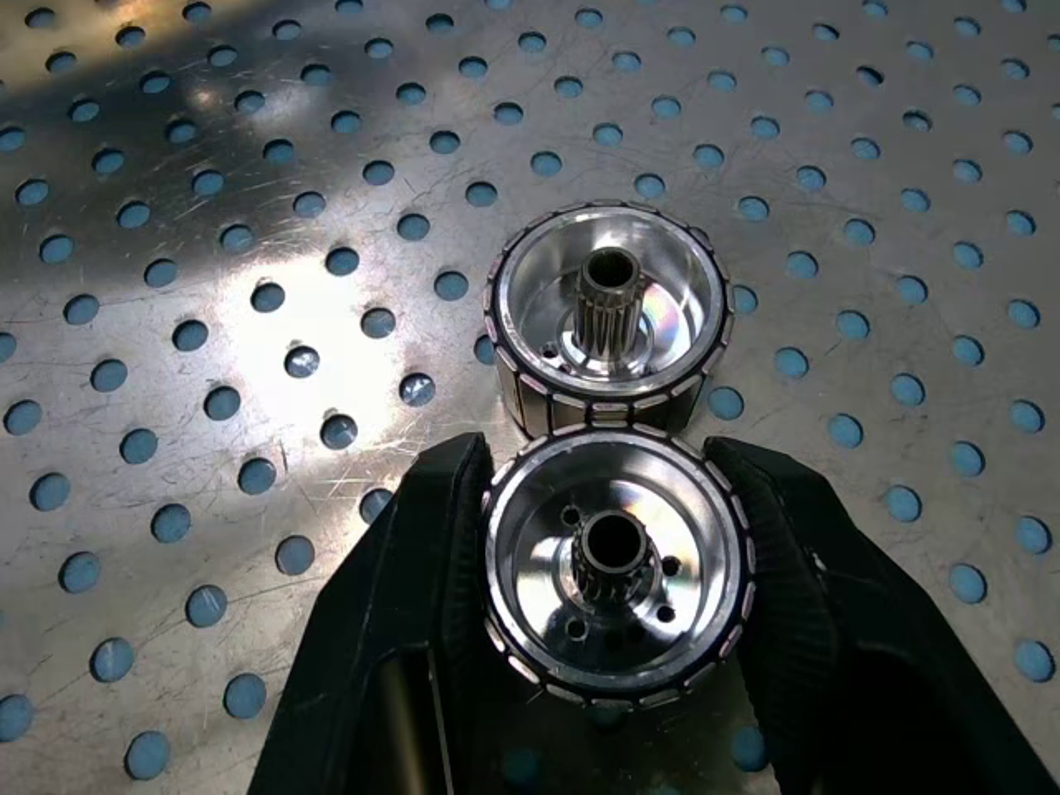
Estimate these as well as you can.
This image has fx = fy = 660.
Q1. Tell me if the metal roller @ (616, 555) would slide into a 5.9 cm opening without touching the sides.
A1. Yep

Q2. Checking: how far is the metal roller @ (616, 555) from my camera right now? I need it in centimetres.
A2. Approximately 8.6 cm

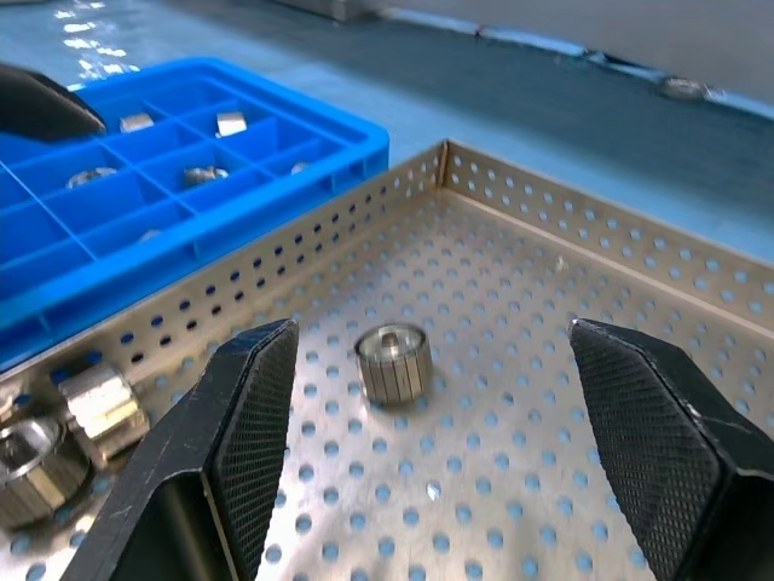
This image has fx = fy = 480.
Q3. Tell me if the lone upright roller @ (393, 361) would slide into a 6 cm opening without touching the sides.
A3. Yep

Q4. Checking: how far is the lone upright roller @ (393, 361) from my camera right now? I need it in centimetres.
A4. Approximately 21.4 cm

